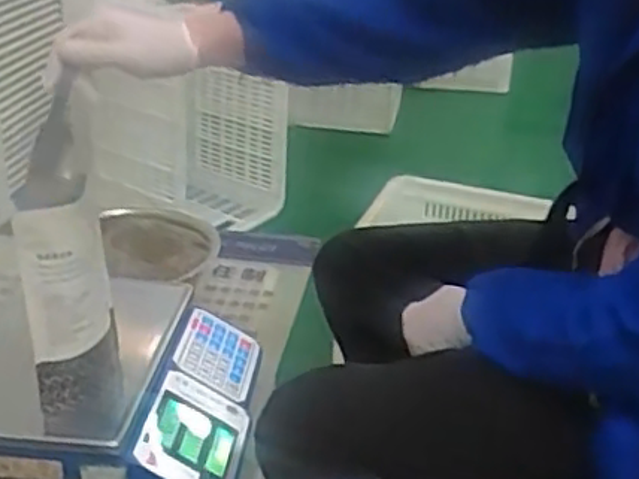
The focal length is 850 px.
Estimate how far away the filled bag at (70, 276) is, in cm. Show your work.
Endpoints: (48, 65), (94, 438)
Physical size ≈ 35.8 cm
Size in pixels = √((94 - 48)² + (438 - 65)²) = 376 px
Distance from the camera = focal length × physical size / size in pixels = 850 × 35.8 / 376 = 80.9 cm
